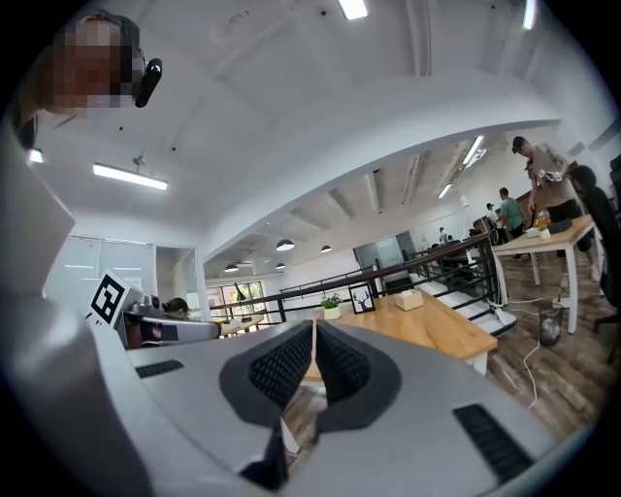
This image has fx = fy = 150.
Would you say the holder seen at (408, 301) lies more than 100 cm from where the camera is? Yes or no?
no
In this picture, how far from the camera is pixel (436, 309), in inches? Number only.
23.9
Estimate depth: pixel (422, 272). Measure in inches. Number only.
179.1
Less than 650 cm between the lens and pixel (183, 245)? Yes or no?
yes
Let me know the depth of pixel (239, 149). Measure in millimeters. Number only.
2433
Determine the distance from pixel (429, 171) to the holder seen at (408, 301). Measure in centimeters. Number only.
554.0
